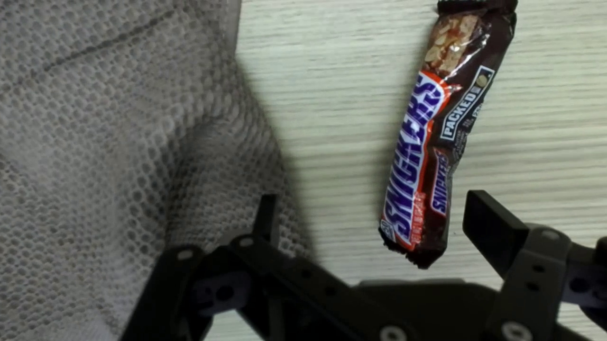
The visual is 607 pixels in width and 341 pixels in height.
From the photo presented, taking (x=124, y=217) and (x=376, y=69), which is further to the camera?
(x=376, y=69)

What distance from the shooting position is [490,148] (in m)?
0.182

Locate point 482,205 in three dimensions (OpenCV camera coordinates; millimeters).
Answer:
(71, 16, 141)

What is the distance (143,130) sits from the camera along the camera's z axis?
5.62 inches

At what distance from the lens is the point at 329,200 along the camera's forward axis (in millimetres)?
190

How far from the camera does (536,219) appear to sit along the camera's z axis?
188 mm

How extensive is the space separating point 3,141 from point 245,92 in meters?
0.126

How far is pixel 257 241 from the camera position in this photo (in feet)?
0.365

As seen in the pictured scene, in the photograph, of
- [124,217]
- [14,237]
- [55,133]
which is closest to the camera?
[124,217]

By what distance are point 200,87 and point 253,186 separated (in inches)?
2.05

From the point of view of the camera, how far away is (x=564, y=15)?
16.9cm

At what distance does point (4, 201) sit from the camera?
0.185 m

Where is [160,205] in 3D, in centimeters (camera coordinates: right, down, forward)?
(-6.3, 1.7, 15.0)

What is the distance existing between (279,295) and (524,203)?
15.7 centimetres

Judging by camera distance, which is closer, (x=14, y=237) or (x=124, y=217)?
(x=124, y=217)

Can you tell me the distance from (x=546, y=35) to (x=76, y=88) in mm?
231

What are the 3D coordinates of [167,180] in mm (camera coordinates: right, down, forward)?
(-60, 6, 149)

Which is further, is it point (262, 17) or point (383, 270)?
point (383, 270)

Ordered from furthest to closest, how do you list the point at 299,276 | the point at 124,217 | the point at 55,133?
the point at 55,133 → the point at 124,217 → the point at 299,276

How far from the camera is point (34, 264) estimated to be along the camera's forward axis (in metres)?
0.196

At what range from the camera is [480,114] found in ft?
0.586

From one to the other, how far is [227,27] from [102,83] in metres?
0.066

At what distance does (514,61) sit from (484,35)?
37mm
